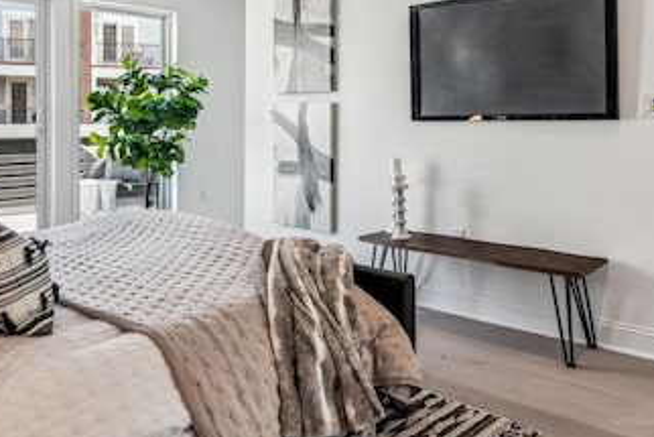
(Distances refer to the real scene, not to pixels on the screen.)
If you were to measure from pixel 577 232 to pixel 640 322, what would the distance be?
1.67 feet

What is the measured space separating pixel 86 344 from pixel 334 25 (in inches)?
117

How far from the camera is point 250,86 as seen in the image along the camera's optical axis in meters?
4.89

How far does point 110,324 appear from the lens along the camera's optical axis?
1866 millimetres

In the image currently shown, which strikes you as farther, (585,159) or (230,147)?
(230,147)

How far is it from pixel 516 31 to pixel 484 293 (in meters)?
1.50

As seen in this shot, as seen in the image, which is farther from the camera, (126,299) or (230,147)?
(230,147)

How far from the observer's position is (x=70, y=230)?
2.90 metres

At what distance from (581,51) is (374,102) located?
1453 mm

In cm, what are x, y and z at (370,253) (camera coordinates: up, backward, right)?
(-22, -411, 31)

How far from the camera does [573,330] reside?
313 cm

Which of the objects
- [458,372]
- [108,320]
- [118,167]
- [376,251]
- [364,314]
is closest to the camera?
[108,320]

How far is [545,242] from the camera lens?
319 cm

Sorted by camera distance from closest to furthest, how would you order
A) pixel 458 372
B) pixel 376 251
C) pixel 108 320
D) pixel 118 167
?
pixel 108 320
pixel 458 372
pixel 376 251
pixel 118 167

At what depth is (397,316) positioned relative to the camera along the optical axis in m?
2.36

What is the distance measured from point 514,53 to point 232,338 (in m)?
2.17

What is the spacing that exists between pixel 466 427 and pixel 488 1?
2198 millimetres

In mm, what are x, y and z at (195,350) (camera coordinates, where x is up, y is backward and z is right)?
(-355, -1805, -354)

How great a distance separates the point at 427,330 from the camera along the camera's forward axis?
3.40m

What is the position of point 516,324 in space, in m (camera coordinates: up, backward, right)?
(-0.57, -3.37, 1.06)

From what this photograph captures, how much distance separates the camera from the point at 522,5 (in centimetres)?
305

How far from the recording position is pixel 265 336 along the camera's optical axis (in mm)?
1970

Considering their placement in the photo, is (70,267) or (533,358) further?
(533,358)
